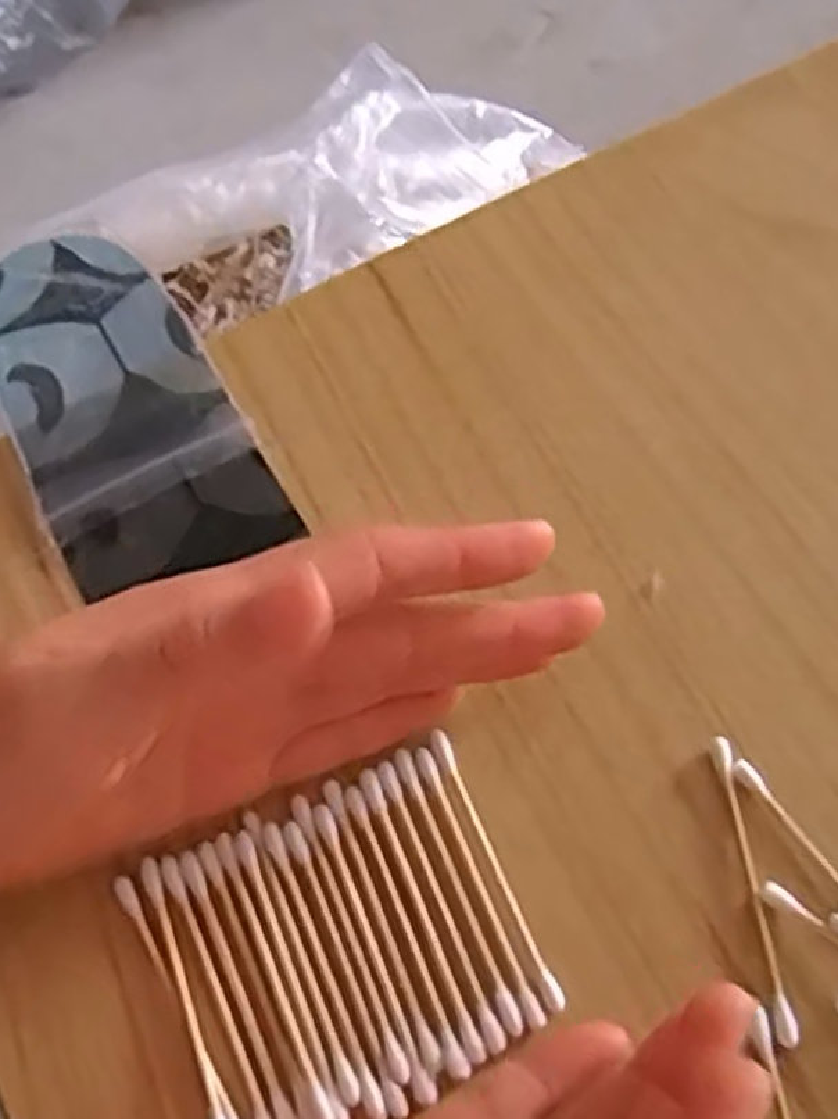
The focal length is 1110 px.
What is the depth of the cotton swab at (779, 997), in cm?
26.4
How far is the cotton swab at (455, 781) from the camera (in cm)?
26.6
